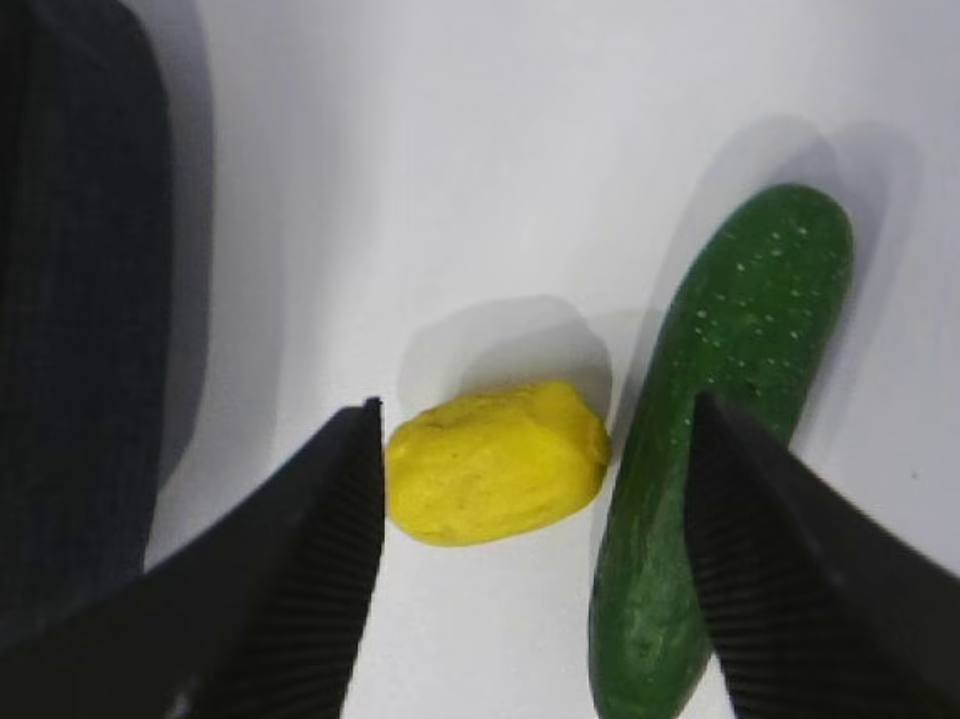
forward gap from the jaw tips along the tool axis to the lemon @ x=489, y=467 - 0.105 m
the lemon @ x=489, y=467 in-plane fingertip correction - left: 0.011 m, down: 0.080 m
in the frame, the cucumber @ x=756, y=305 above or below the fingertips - above
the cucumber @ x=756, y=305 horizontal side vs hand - right
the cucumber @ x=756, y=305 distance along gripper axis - 0.107 m
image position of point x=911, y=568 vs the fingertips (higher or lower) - lower
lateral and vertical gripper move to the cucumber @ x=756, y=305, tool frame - right: 0.066 m, down: 0.027 m
